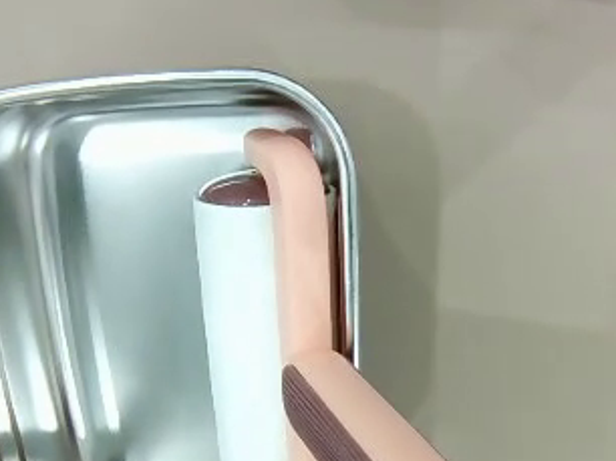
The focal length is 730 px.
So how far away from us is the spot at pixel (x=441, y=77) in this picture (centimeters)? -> 23.9 cm
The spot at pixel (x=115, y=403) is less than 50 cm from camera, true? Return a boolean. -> True
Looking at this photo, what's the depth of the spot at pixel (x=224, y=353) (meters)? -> 0.219 m
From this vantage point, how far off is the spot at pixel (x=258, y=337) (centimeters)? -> 21.5 cm
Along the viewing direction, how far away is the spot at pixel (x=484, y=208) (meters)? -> 0.248 m
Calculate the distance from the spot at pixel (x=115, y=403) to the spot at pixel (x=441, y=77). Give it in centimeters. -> 17.7 cm
